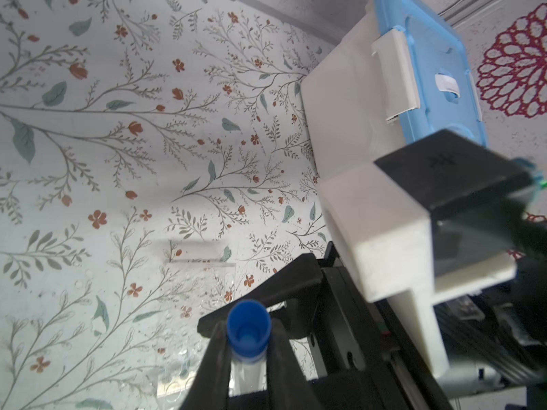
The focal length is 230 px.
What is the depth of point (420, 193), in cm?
6.2
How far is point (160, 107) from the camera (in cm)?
29.1
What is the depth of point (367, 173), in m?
0.076
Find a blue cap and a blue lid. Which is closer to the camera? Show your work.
Blue cap: at (248, 318), depth ≈ 8.6 cm
Blue lid: at (438, 52), depth ≈ 36.3 cm
Comparison: 8.6 < 36.3
Closer: blue cap
